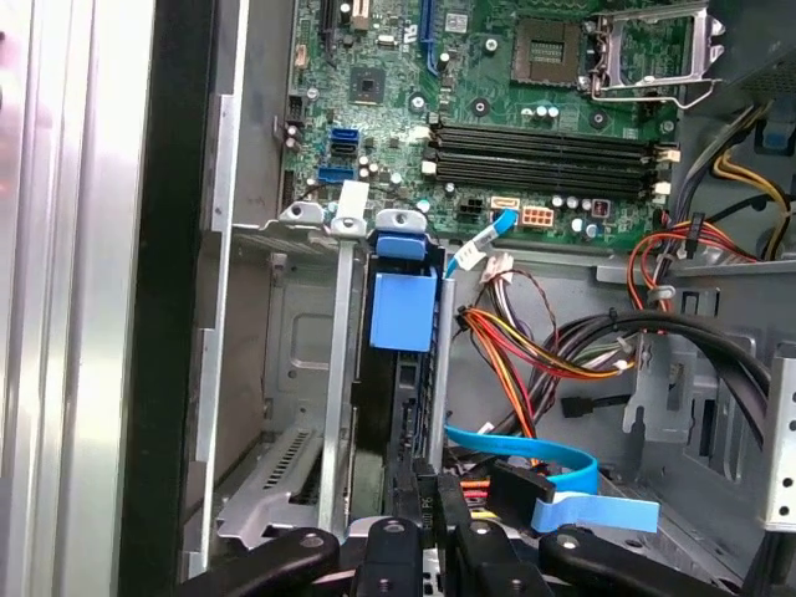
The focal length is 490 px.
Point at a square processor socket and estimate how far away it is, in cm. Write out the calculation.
Location: (545, 44)
Edge pixels: (514, 49), (579, 55)
Apparent size = √((579 − 514)² + (55 − 49)²) = 65 px
Real size ≈ 4.0 cm
Distance = focal length × real size ÷ apparent size = 490 × 4.0 ÷ 65 = 30.2 cm
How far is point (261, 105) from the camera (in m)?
0.26
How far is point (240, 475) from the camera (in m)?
0.25
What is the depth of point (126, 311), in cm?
33.0
